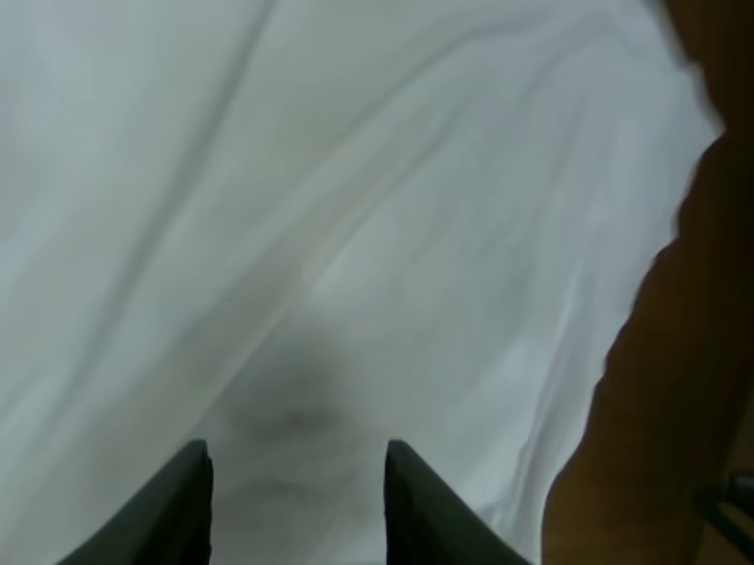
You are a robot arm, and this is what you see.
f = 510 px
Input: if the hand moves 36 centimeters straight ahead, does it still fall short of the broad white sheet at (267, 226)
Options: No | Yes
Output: No
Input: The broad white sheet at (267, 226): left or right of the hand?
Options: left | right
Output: left
